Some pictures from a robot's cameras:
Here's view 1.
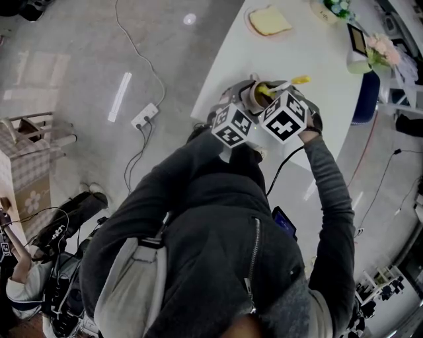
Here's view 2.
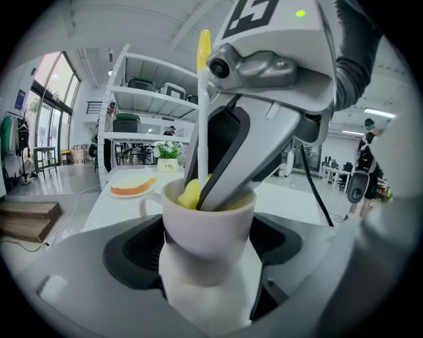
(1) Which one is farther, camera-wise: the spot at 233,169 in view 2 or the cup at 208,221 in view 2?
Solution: the spot at 233,169 in view 2
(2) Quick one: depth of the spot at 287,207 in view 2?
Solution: approx. 211mm
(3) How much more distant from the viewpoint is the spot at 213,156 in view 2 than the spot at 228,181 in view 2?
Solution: approx. 49mm
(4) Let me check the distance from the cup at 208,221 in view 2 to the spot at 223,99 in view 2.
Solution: approx. 102mm
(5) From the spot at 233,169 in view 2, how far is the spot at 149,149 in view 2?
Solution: approx. 4951mm
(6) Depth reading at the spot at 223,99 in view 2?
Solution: approx. 85mm
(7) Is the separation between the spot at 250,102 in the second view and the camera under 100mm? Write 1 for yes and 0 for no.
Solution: 1
